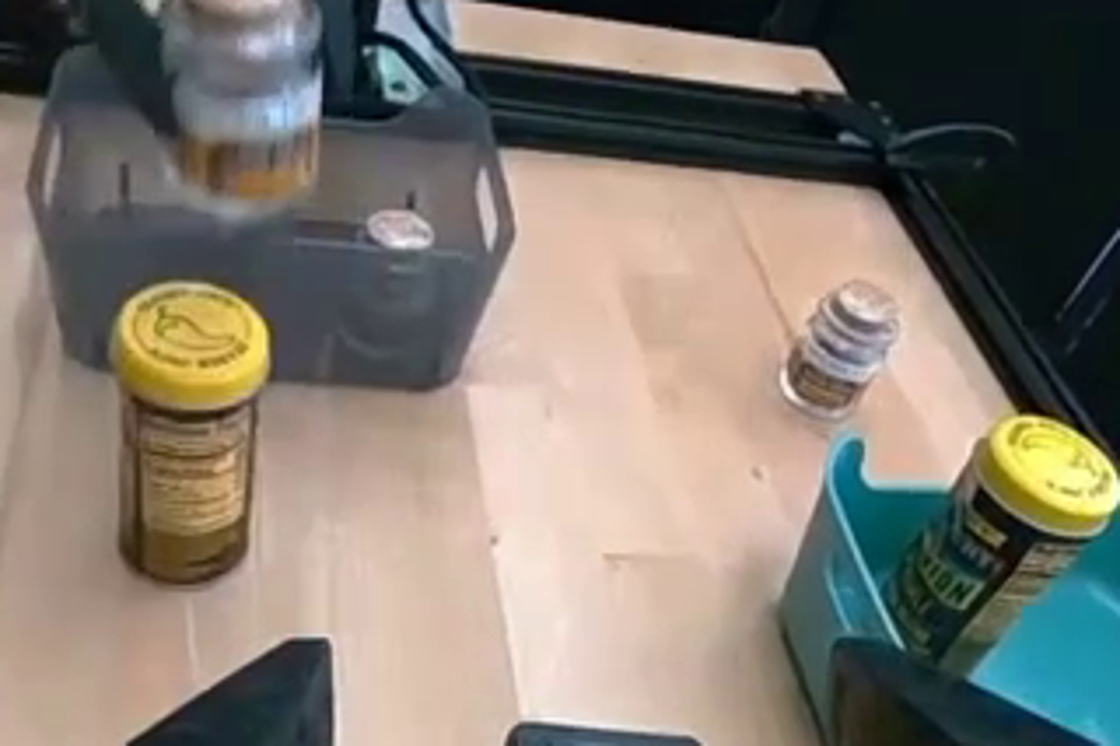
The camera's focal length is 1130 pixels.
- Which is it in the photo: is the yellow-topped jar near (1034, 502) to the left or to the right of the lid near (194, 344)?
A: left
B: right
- B: right
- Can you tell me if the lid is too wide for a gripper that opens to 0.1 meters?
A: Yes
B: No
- B: No
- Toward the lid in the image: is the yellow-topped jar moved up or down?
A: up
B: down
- A: up
